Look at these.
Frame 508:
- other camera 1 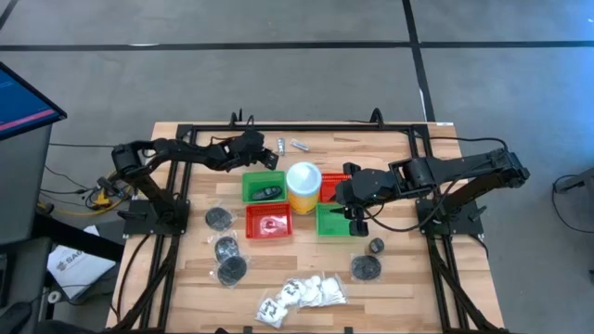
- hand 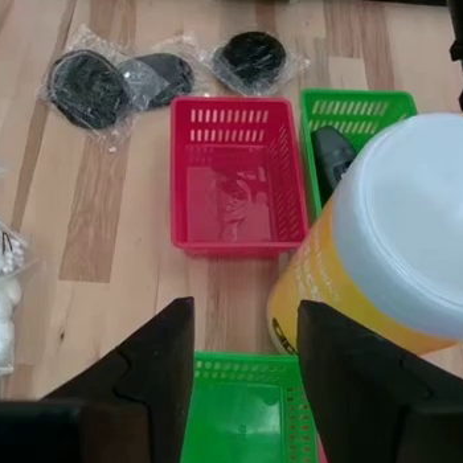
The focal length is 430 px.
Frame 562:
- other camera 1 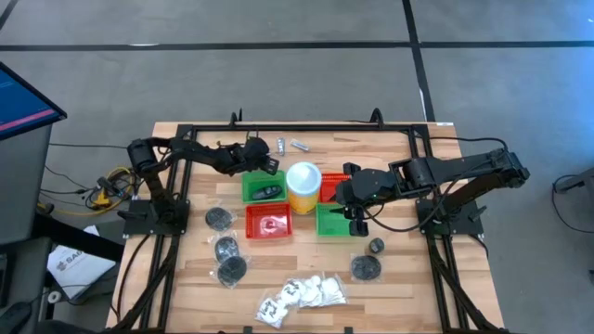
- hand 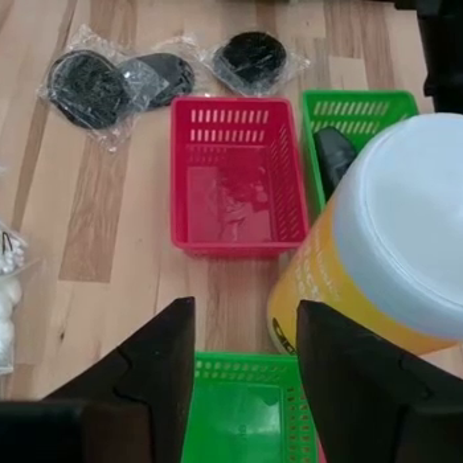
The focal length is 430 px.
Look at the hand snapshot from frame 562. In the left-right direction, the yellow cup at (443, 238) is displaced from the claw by 9.0 centimeters right.
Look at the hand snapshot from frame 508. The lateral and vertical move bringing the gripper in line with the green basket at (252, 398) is 2.7 centimeters right and 19.0 centimeters down.
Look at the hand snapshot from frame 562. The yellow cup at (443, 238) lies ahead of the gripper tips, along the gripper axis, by 7.4 centimeters.
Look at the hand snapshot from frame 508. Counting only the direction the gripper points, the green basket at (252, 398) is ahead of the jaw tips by 18.7 centimeters.
